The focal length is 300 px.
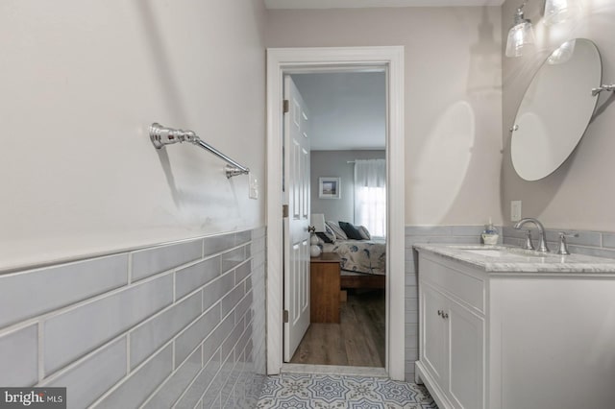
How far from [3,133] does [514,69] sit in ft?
7.52

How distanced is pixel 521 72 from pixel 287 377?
2333 mm

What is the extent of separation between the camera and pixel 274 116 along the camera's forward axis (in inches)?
78.6

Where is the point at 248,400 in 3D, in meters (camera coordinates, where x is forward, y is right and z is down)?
(1.45, -0.28, 0.94)

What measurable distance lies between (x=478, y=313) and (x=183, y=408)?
108 centimetres

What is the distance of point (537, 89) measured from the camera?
5.30 ft

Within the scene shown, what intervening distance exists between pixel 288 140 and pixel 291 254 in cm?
80

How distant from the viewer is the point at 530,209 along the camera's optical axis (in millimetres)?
1670

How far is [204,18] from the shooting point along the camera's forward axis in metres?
0.98

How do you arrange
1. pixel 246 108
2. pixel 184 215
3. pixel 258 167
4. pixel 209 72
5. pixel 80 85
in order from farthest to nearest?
1. pixel 258 167
2. pixel 246 108
3. pixel 209 72
4. pixel 184 215
5. pixel 80 85

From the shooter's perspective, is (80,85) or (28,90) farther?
(80,85)

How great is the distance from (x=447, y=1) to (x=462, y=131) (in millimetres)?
829

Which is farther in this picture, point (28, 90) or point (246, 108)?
point (246, 108)

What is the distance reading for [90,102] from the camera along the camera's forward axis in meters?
0.51

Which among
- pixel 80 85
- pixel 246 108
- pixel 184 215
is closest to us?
pixel 80 85

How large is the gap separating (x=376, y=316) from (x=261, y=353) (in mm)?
1674

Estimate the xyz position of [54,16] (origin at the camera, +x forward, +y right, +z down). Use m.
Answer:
(0.44, -0.37, -0.27)

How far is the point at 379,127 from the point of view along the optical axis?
4824 millimetres

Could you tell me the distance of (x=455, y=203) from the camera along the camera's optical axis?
6.42ft

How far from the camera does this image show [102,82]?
0.53 meters

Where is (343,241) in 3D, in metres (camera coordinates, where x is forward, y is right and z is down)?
(4.26, 0.50, 0.52)

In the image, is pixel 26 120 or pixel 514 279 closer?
pixel 26 120

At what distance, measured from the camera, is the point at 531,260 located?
3.92 ft
